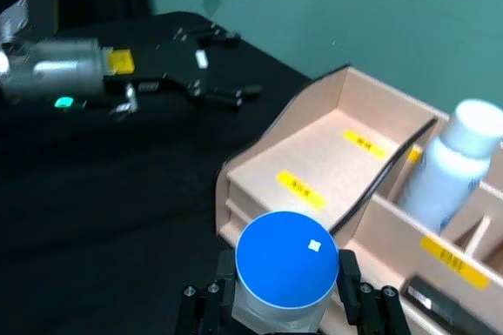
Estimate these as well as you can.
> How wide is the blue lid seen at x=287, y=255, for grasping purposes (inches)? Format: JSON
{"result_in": 1.8}
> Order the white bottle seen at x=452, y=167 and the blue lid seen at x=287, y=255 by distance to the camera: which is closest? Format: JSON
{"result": "blue lid"}
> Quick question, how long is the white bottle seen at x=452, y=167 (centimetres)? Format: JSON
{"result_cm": 10.0}
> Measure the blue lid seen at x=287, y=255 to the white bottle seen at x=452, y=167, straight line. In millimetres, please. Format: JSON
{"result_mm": 146}
